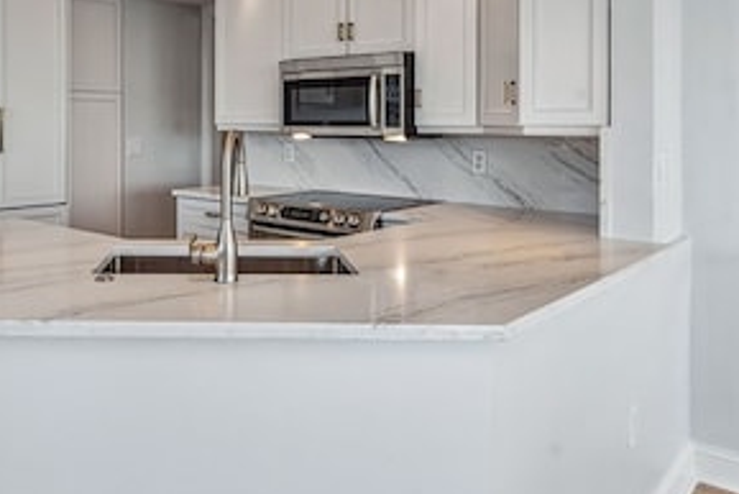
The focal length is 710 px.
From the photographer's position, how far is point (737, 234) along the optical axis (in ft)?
9.41

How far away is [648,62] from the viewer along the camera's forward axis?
2.67 meters

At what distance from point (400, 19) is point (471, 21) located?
1.28 ft

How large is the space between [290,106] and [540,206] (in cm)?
137

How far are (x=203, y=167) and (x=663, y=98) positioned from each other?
11.5 ft

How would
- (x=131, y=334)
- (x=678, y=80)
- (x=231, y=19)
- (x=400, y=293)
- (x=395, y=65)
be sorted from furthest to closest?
(x=231, y=19)
(x=395, y=65)
(x=678, y=80)
(x=400, y=293)
(x=131, y=334)

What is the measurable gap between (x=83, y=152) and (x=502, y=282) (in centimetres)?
354

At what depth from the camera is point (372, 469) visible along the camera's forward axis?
1550mm

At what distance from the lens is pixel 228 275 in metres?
1.72

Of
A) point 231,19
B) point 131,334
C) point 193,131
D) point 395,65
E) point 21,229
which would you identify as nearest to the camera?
point 131,334

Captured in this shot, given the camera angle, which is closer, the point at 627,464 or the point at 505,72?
the point at 627,464

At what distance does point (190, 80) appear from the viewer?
5.25 meters

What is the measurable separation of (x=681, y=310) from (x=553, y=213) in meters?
0.85

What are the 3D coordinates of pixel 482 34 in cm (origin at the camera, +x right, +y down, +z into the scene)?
(48, -96, 327)

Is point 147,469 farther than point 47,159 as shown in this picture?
No

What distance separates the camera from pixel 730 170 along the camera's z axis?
2.83 m

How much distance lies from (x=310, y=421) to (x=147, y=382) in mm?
338

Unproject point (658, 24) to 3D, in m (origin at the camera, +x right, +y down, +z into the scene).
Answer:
(0.97, -0.79, 2.65)

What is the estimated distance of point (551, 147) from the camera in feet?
12.2

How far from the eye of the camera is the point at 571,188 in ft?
12.1

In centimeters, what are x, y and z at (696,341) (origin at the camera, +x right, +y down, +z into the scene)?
(114, 31, 301)

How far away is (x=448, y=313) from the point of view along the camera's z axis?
1.57 m

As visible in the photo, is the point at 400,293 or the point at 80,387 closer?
the point at 80,387
